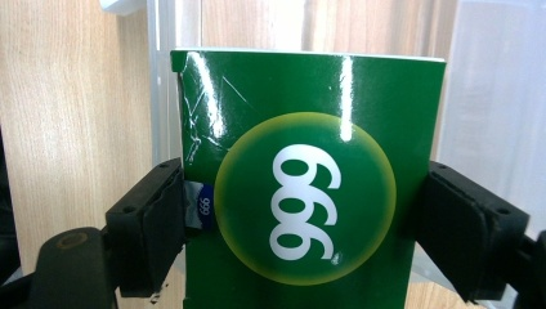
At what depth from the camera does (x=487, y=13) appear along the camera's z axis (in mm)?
221

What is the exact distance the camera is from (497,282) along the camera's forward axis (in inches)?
2.56

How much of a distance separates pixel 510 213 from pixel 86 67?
236 millimetres

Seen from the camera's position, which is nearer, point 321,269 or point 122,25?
point 321,269

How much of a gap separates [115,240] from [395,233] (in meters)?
0.077

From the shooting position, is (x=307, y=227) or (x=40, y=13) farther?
(x=40, y=13)

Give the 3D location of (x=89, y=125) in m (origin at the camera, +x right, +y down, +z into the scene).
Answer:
(-0.131, -0.021, 0.199)

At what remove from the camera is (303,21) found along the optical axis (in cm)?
20.5

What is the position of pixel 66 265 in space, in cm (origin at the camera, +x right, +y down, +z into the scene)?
(-3.9, 2.1, 5.3)

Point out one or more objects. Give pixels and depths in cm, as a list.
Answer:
- green box [309,179]: 8.0 cm

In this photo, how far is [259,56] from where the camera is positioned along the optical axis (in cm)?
7.4

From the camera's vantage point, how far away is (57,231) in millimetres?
209

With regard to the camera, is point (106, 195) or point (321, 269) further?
point (106, 195)

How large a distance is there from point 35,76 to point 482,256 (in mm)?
257

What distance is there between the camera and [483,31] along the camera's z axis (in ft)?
0.732

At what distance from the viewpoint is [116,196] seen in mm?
210

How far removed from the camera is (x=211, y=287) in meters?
0.089

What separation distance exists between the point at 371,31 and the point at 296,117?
0.173m
